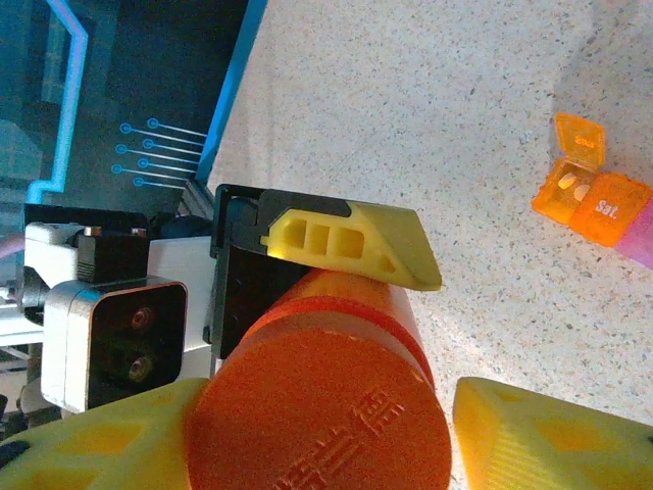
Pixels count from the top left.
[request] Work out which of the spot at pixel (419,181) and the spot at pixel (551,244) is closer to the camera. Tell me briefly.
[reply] Pretty sure it's the spot at pixel (551,244).
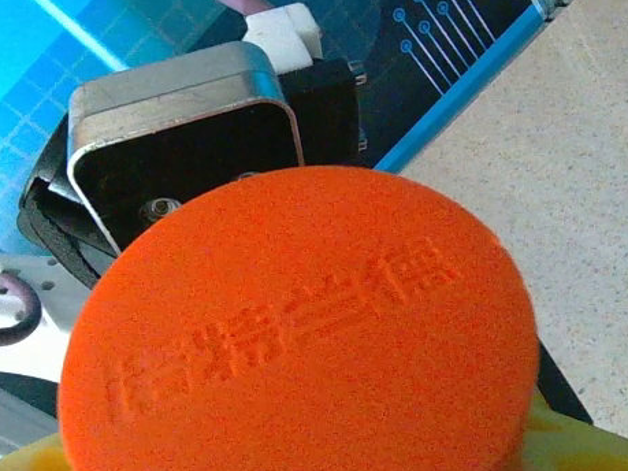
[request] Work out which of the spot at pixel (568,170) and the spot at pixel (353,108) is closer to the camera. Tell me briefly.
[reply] Pretty sure it's the spot at pixel (353,108).
